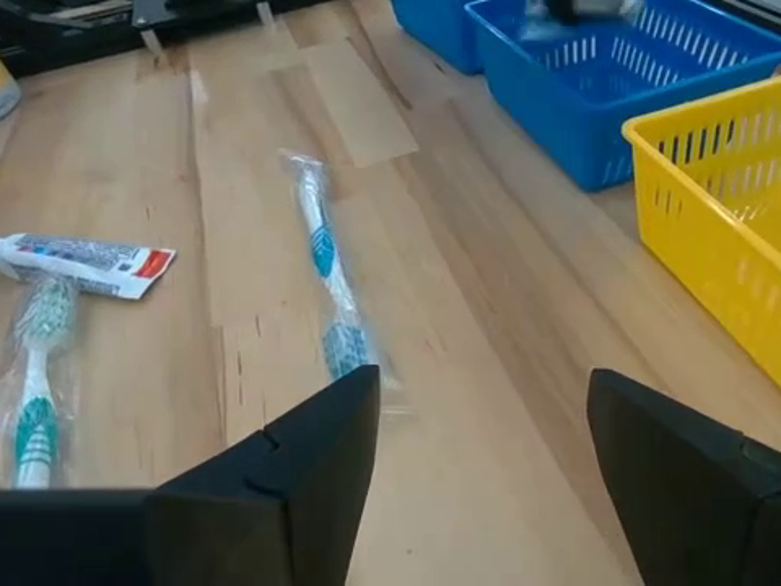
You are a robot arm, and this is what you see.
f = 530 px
In this image, the toothbrush seen at (49,311) sits on the gripper's left.
To line the gripper up with the small white toothpaste tube seen at (114,269), it needs to move 177mm left.
The small white toothpaste tube seen at (114,269) appears at a camera distance of 267mm.
The distance from the camera to the toothbrush seen at (49,311) is 245mm.
